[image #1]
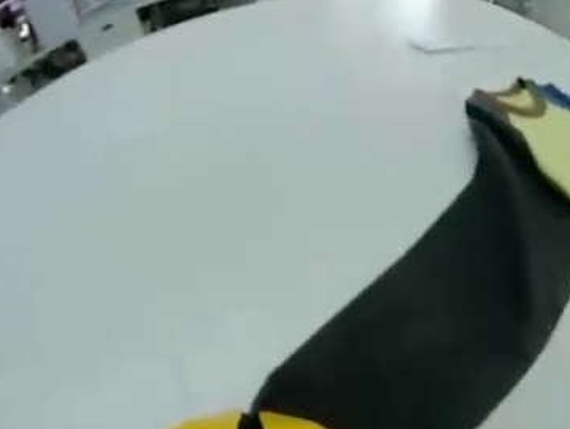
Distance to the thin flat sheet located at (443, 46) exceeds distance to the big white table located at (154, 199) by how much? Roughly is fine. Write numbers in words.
twenty centimetres

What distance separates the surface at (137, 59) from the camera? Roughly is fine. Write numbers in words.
sixty-two centimetres

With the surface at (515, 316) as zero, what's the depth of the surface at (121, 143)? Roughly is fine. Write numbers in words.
twenty centimetres

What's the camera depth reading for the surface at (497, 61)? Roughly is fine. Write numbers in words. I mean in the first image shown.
forty-five centimetres

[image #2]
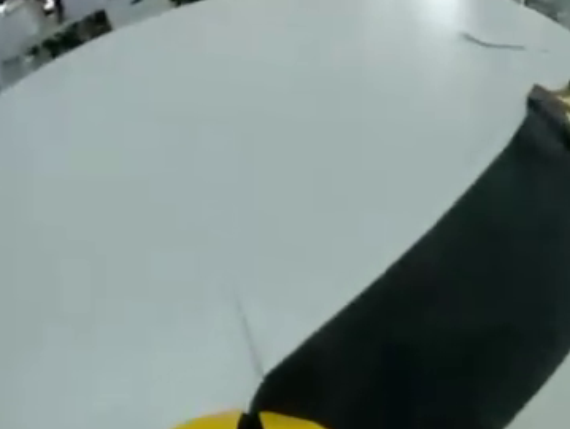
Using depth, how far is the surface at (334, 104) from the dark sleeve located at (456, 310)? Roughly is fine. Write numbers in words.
twenty centimetres

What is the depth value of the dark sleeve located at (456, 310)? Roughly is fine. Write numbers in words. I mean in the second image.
fourteen centimetres

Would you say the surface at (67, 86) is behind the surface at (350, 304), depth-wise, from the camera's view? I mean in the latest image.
yes

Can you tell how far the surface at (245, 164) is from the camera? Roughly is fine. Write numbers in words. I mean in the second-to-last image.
thirty centimetres

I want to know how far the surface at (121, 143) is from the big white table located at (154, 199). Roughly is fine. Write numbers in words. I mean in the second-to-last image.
fourteen centimetres

